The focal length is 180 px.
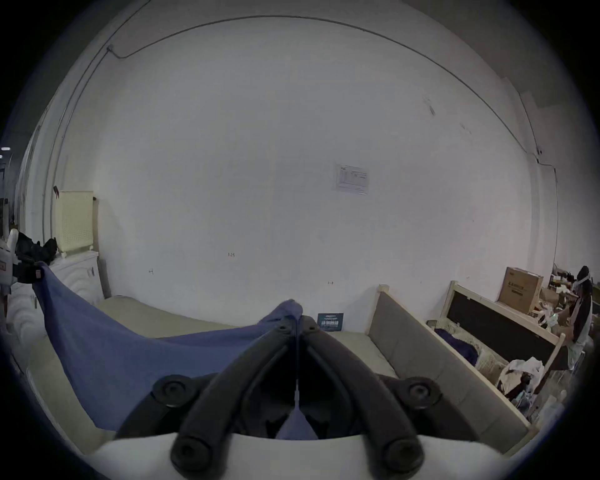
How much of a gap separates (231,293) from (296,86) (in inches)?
54.53

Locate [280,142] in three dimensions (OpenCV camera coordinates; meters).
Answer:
(-0.112, -0.559, 0.915)

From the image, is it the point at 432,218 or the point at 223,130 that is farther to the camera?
the point at 432,218

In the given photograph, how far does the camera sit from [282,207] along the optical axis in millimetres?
973

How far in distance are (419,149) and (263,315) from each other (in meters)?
1.573

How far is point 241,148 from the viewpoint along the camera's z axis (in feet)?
2.949

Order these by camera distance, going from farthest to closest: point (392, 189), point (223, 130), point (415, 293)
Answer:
point (415, 293) → point (392, 189) → point (223, 130)

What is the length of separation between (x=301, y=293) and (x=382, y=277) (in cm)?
54.5

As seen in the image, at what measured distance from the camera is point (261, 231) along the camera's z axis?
98.0cm

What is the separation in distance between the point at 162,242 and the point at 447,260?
6.969 ft

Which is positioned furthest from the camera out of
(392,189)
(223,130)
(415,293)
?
(415,293)

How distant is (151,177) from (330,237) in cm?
123.7

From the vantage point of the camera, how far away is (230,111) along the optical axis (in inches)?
33.41

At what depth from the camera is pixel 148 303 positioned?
0.965 m

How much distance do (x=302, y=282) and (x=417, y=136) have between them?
1323 millimetres

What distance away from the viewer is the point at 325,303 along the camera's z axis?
3.529ft

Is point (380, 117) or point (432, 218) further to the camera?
point (432, 218)

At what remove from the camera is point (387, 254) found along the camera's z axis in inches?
42.11

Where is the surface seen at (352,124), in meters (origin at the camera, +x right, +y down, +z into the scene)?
(0.330, -0.722, 0.929)

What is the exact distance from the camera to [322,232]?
101.2cm

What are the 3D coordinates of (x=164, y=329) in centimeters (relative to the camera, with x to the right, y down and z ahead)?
(-80.7, 53.2, 76.6)

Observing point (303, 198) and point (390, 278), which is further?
point (390, 278)

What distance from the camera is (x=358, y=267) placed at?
1.062 m
